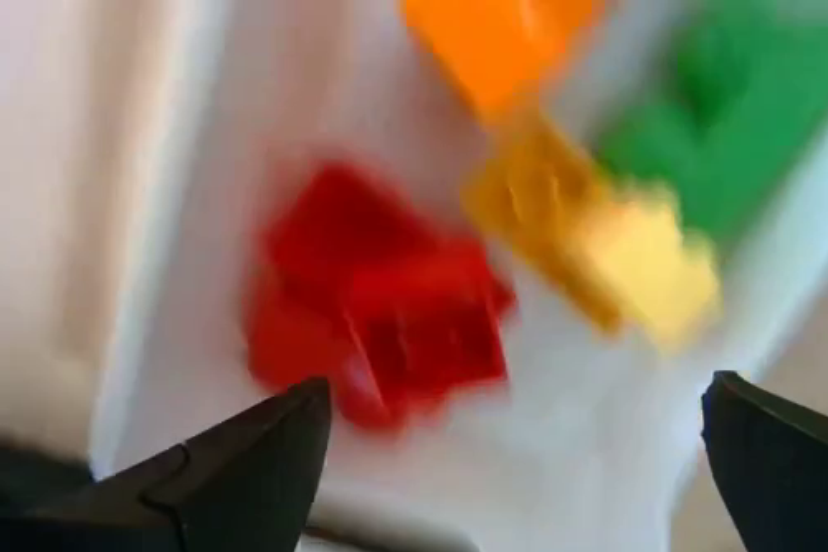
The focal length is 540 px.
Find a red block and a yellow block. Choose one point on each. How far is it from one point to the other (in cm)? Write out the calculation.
Red block: pixel (377, 314), depth ≈ 14.0 cm
Yellow block: pixel (609, 232), depth ≈ 11.2 cm
Difference in the image plane ≈ 5.6 cm
Depth difference = 14.0 − 11.2 = 2.8 cm
Total distance = √(difference in the image plane² + depth difference²) = √(5.6² + 2.8²) = 6.3 cm
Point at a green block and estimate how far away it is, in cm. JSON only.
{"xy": [739, 99], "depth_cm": 13.1}
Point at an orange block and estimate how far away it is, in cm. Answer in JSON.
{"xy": [493, 40], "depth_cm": 9.4}
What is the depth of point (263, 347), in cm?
15.1
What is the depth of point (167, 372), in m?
0.195
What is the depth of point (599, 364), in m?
0.194
